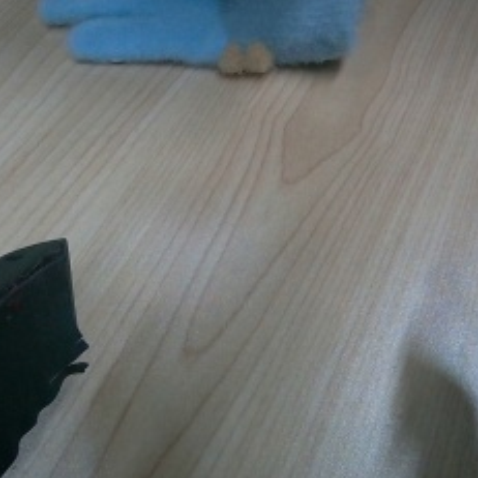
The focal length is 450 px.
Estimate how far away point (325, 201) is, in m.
0.131
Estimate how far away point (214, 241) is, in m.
0.125
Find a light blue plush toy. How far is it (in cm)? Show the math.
Position in the image: (241, 34)
Opposite edges: (69, 36), (354, 36)
Span in the image = 354 - 69 = 285 px
Actual span ≈ 10.4 cm
Depth = focal length × actual span / span in the image = 450 × 10.4 / 285 = 16.4 cm
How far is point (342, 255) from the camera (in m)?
0.121
